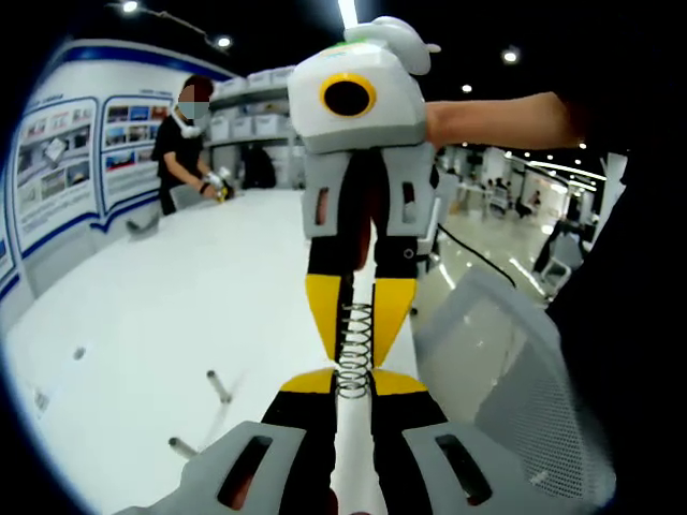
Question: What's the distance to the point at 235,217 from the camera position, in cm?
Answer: 92.6

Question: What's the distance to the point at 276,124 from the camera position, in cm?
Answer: 199.4

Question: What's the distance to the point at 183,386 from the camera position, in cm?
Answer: 21.4

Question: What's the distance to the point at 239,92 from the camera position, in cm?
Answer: 167.5

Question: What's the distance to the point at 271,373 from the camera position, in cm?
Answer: 26.9

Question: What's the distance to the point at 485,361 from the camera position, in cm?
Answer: 22.5

